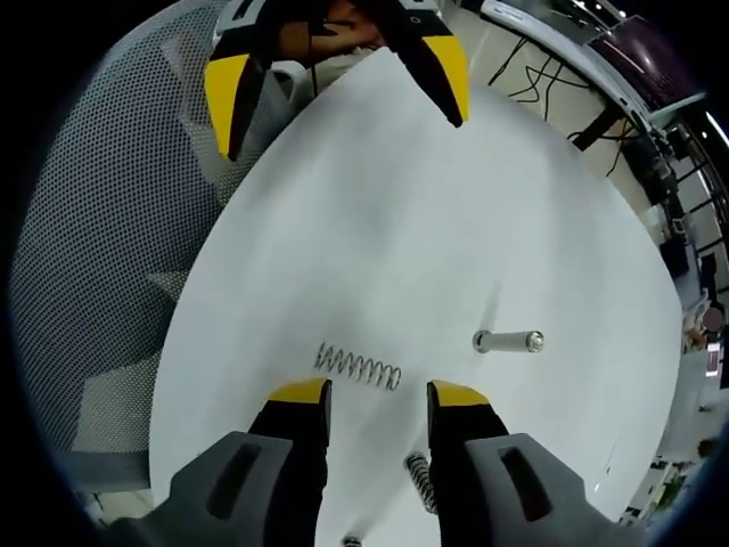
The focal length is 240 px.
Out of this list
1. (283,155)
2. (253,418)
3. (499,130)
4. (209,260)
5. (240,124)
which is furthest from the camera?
(499,130)

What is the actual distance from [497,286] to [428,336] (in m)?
0.070

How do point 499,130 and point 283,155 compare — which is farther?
point 499,130

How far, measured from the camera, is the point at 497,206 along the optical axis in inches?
7.49

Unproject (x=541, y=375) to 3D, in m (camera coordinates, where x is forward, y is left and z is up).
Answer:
(0.160, -0.146, -0.085)

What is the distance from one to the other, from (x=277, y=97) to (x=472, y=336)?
0.260 m

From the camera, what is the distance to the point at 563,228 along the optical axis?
0.200 metres

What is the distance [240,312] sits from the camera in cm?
14.4

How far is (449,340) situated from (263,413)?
0.413ft

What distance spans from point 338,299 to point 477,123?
0.813ft

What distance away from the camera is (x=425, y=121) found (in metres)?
0.206

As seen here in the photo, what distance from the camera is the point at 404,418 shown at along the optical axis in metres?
0.141

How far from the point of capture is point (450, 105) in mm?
84

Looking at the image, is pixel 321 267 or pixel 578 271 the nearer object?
pixel 321 267

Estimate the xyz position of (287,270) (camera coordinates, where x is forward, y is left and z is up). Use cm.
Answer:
(15.5, 5.8, 0.5)

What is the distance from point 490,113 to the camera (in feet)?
0.755

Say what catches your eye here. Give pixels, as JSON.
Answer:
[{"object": "thin coiled wire spring", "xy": [359, 365]}]

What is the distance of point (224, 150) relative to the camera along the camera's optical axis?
73 millimetres
